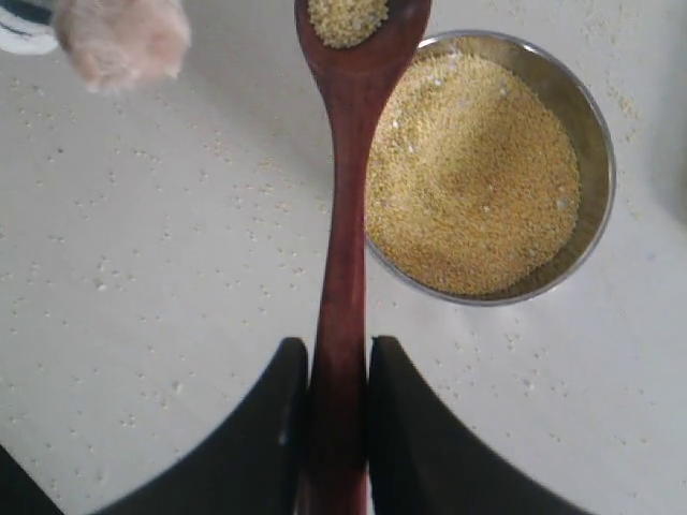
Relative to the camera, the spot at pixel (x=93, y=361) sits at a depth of 30.8 centimeters.
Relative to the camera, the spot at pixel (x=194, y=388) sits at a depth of 30.9 centimeters.
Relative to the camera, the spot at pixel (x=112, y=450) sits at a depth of 30.3 centimeters.
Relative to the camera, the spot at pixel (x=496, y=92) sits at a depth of 29.3 centimeters.
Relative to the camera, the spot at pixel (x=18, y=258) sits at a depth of 31.4 centimeters.
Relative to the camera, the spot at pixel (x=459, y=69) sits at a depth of 28.6 centimeters.
